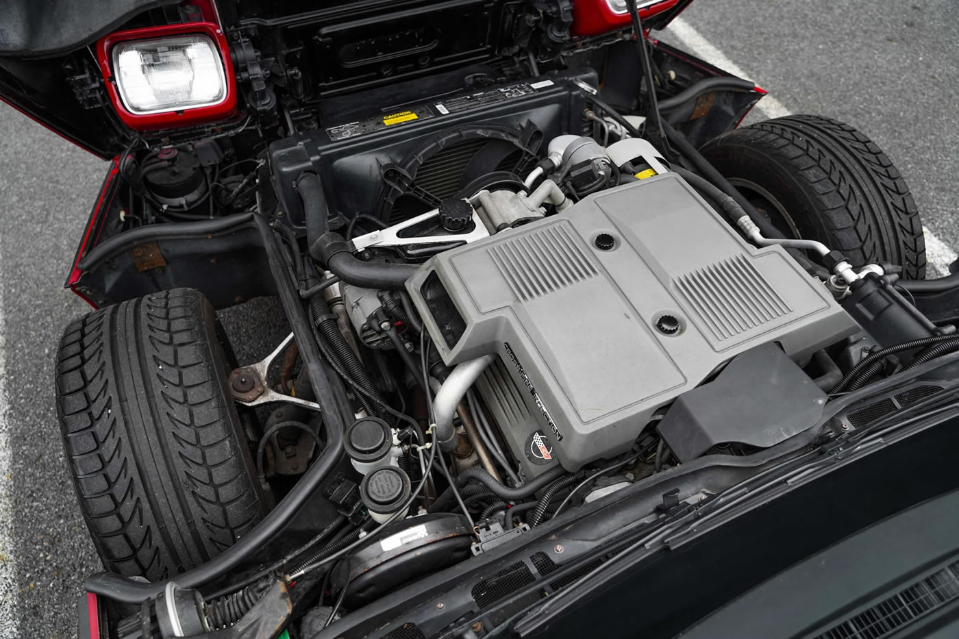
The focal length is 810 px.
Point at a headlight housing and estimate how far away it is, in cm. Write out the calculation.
Position in the image: (169, 74)
Opposite edges: (102, 69), (235, 81)
Size in the image = √((235 - 102)² + (81 - 69)²) = 134 px
Physical size ≈ 23.5 cm
Distance = focal length · physical size / size in the image = 810 · 23.5 / 134 = 142.1 cm
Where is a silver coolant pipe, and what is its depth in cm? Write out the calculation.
Position in the image: (796, 244)
Opposite edges: (736, 222), (858, 275)
Size in the image = √((858 - 736)² + (275 - 222)²) = 133 px
Physical size ≈ 22.8 cm
Distance = focal length · physical size / size in the image = 810 · 22.8 / 133 = 138.9 cm
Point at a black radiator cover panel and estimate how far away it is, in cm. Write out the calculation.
Position in the image: (409, 133)
Opposite edges: (273, 174), (596, 76)
Size in the image = √((596 - 273)² + (174 - 76)²) = 338 px
Physical size ≈ 63.7 cm
Distance = focal length · physical size / size in the image = 810 · 63.7 / 338 = 152.7 cm
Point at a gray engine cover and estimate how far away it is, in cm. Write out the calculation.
Position in the image: (618, 311)
Opposite edges: (426, 322), (829, 296)
Size in the image = √((829 - 426)² + (322 - 296)²) = 404 px
Physical size ≈ 60.0 cm
Distance = focal length · physical size / size in the image = 810 · 60.0 / 404 = 120.3 cm
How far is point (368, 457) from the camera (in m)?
1.13
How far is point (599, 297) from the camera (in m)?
1.21
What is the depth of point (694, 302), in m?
1.21
